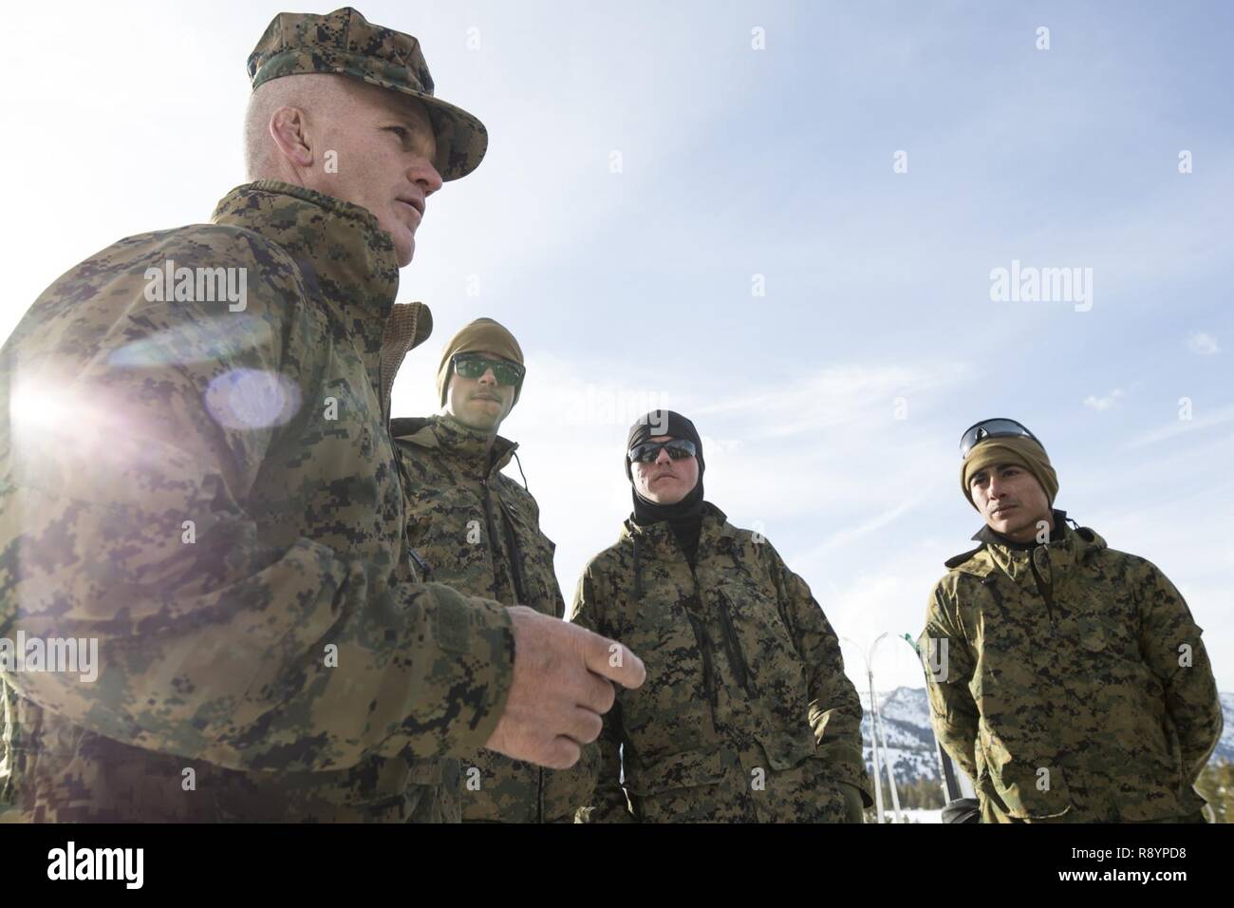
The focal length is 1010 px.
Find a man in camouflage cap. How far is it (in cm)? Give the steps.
Position in the image: (482, 538)
Edges: (457, 333), (519, 820)
Apparent span = sqrt((519 - 457)^2 + (820 - 333)^2) = 491 px
Real span ≈ 83.8 cm
Depth = focal length * real span / apparent span = 1010 * 83.8 / 491 = 172.4 cm
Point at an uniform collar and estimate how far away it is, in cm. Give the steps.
Position in the image: (337, 268)
Edges: (260, 181), (408, 349)
Apparent span = sqrt((408 - 260)^2 + (349 - 181)^2) = 224 px
Real span ≈ 21.2 cm
Depth = focal length * real span / apparent span = 1010 * 21.2 / 224 = 95.6 cm
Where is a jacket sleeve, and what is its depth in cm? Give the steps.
Position in the image: (823, 680)
Edges: (769, 543), (868, 805)
Apparent span = sqrt((868 - 769)^2 + (805 - 543)^2) = 280 px
Real span ≈ 50.3 cm
Depth = focal length * real span / apparent span = 1010 * 50.3 / 280 = 181.4 cm
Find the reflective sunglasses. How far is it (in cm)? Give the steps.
Position in the image: (992, 432)
Edges: (961, 439), (1027, 428)
Apparent span = sqrt((1027 - 961)^2 + (439 - 428)^2) = 67 px
Real span ≈ 14.1 cm
Depth = focal length * real span / apparent span = 1010 * 14.1 / 67 = 212.6 cm
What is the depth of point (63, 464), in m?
0.728
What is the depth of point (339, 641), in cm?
75.8
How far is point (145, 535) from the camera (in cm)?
72.6
